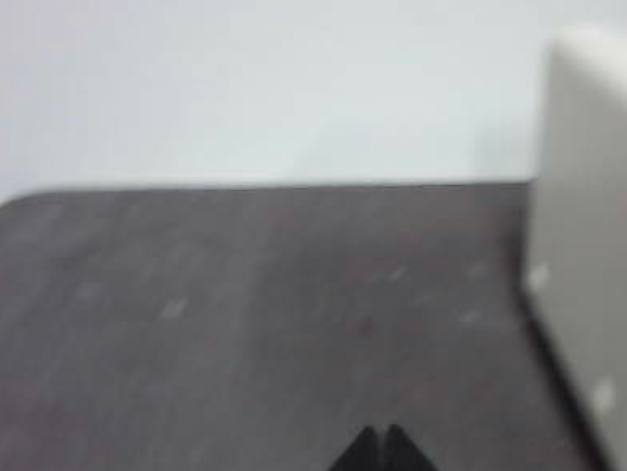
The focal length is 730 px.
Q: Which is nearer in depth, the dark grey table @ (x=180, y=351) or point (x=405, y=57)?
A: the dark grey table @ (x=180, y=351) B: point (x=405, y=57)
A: A: the dark grey table @ (x=180, y=351)
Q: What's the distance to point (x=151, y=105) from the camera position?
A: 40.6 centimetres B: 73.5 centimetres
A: B: 73.5 centimetres
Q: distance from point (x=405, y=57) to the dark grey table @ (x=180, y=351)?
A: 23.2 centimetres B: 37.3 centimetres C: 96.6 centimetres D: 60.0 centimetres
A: B: 37.3 centimetres
